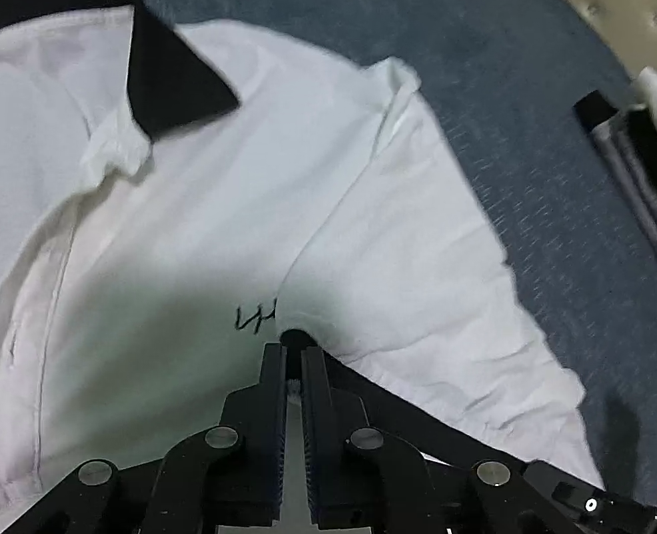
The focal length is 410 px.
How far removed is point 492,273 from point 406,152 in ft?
0.241

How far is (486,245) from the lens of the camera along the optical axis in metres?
0.198

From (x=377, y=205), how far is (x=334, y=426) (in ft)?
0.368

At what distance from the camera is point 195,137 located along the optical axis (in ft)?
0.507

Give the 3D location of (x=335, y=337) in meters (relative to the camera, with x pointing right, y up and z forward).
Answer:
(0.003, -0.025, 0.146)

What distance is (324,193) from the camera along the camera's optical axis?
169 mm

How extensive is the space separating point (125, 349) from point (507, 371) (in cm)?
16.4

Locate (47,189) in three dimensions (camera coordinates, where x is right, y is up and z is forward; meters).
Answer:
(-0.103, 0.028, 0.124)

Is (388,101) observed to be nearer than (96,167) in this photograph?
No

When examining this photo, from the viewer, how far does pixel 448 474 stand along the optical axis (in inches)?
2.89

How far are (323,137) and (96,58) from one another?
4.49 inches

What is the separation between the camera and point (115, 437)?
103 mm

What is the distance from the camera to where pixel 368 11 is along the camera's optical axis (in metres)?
0.282

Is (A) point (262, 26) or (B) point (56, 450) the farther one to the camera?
(A) point (262, 26)

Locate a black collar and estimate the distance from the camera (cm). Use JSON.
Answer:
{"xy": [170, 79], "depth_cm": 15.7}

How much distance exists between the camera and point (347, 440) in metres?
0.078

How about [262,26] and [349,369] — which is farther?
[262,26]

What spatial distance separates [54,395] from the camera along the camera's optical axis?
0.098 metres

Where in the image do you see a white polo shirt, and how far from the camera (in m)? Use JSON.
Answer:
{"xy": [155, 227], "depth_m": 0.134}

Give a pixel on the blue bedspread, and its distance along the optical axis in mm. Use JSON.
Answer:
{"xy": [422, 13], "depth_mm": 326}
